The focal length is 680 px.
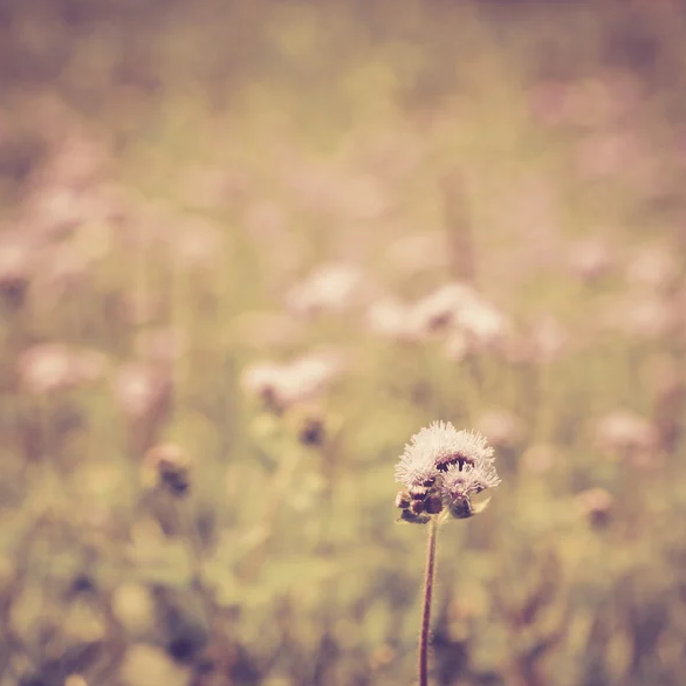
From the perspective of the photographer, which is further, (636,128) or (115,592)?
(636,128)

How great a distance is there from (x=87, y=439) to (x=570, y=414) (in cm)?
203

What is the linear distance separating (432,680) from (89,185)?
306 cm

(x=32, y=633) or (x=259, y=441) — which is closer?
(x=32, y=633)

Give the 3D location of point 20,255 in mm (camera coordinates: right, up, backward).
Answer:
(-1107, 299, -2329)

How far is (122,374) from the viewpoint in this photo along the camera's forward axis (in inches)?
106

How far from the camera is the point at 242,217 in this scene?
4.65 m

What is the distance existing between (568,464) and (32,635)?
5.84 feet

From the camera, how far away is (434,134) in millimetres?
6591

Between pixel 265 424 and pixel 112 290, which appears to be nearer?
pixel 265 424

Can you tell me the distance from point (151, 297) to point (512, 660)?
2474mm

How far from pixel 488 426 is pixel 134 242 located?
188 cm

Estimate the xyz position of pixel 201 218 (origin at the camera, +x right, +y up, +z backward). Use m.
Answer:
(-0.98, 0.86, -4.69)

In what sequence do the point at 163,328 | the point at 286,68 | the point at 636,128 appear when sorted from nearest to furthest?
the point at 163,328 → the point at 636,128 → the point at 286,68

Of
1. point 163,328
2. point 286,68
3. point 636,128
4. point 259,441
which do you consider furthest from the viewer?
point 286,68

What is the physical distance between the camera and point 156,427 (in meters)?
2.55

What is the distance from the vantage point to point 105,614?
1.89 meters

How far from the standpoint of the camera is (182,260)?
3287 mm

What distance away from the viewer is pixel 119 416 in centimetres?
288

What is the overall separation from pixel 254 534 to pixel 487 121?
248 inches

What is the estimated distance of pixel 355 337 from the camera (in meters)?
3.52

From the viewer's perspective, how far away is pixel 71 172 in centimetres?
374

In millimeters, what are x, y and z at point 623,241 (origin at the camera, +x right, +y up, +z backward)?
(1892, 683, -4567)
